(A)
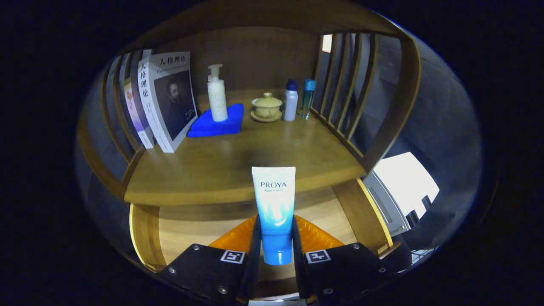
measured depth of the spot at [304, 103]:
0.379 m
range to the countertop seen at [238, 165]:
0.251 m
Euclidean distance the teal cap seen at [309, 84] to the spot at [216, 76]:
0.244 m
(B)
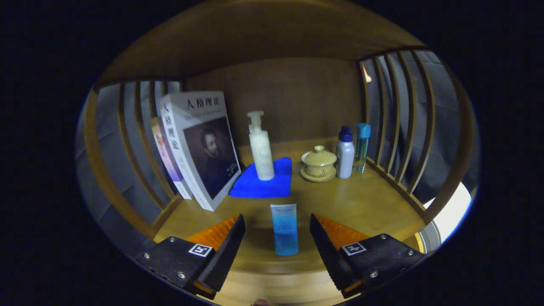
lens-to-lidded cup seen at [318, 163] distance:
0.288 m
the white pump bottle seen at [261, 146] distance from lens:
0.295 m
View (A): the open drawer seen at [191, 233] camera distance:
0.232 m
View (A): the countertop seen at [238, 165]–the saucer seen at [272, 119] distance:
0.181 m
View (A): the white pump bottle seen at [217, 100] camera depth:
0.294 m
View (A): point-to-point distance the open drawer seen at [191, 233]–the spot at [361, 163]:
0.433 m
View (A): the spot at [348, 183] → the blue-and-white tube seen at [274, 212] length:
0.242 m
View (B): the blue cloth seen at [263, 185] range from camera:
0.303 m
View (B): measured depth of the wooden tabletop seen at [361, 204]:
0.224 m
